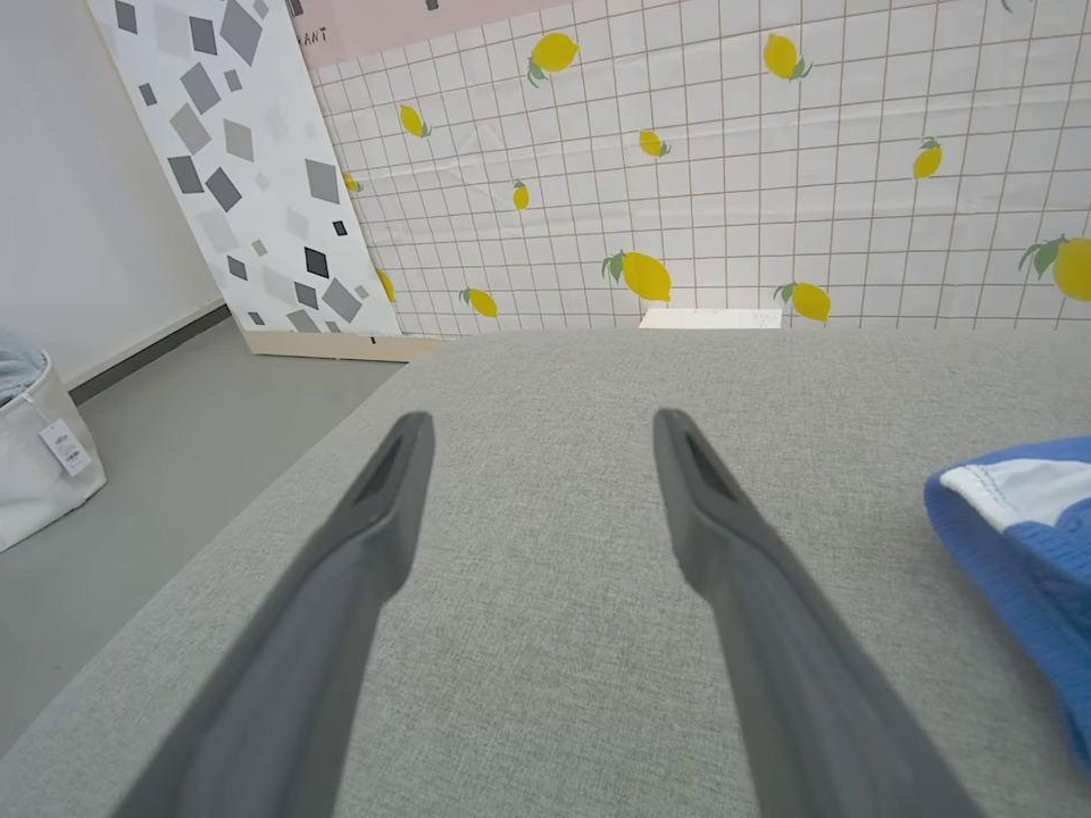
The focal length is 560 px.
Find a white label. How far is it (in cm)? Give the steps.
Position in the image: (60, 441)
Edges: (49, 424), (82, 470)
Size in pixels = √((82 − 49)² + (470 − 424)²) = 57 px
Actual size ≈ 10.9 cm
Depth = focal length × actual size / size in pixels = 560 × 10.9 / 57 = 107.1 cm
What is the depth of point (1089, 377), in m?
0.30
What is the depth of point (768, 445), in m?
0.30
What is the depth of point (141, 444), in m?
1.29
